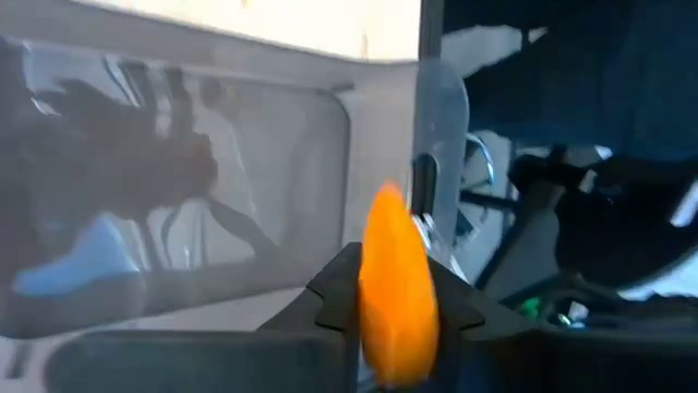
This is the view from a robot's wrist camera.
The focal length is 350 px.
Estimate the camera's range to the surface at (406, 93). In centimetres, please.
24.4 centimetres
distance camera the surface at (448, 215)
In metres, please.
0.177 metres
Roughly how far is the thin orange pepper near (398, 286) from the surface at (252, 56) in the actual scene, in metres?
0.155 metres
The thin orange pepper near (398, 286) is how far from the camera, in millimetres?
72 millimetres
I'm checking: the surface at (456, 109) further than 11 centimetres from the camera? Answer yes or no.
Yes
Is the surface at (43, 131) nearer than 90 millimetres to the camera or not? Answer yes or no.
No
